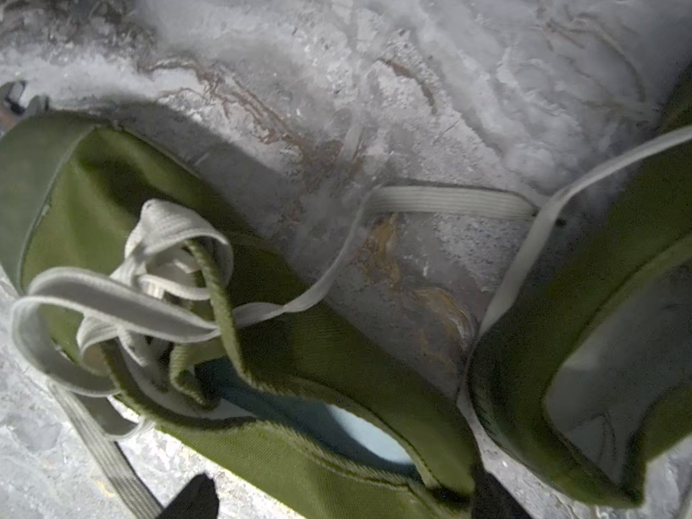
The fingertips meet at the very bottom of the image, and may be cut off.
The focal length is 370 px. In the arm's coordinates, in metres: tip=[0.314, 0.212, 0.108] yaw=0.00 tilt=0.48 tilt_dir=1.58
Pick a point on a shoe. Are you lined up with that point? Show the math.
Shoe: pixel (169, 317)
Where the gripper would land: (348, 394)
Error right in the image ≈ -0.059 m
Error up in the image ≈ 0.042 m
Image right, in the arm's axes = (cos(yaw), sin(yaw)) = (cos(0.00), sin(0.00)) = (1.000, 0.000)
Image up, in the arm's axes = (-sin(yaw), cos(yaw)) = (0.000, 1.000)
Move = error right × image right + error up × image up = -0.059 × (1.000, 0.000) + 0.042 × (0.000, 1.000) = (-0.059, 0.042) m
Goal = tip + move = (0.314, 0.212) + (-0.059, 0.042) = (0.255, 0.254) m
Distance to move = √((-0.059)² + 0.042²) = 0.072 m
Lined up (within 0.02 m)? 0.072 ≥ 0.02, so no
